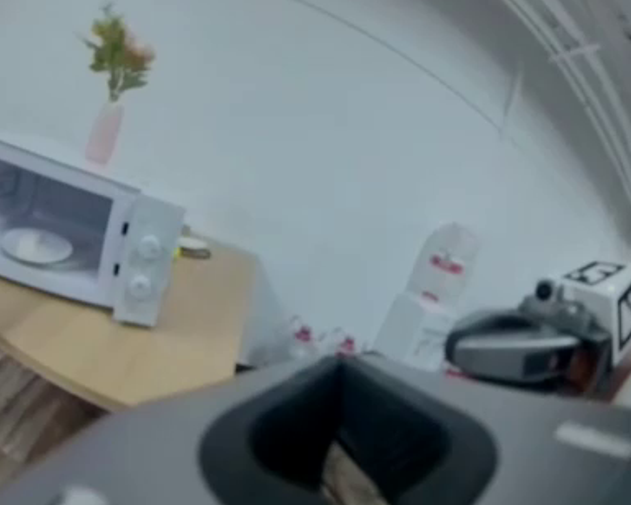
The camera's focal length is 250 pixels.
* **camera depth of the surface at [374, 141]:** 1.24 metres
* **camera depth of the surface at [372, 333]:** 1.49 metres
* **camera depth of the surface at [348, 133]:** 1.21 metres
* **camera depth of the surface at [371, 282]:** 1.41 metres
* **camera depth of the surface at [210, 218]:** 1.17 metres
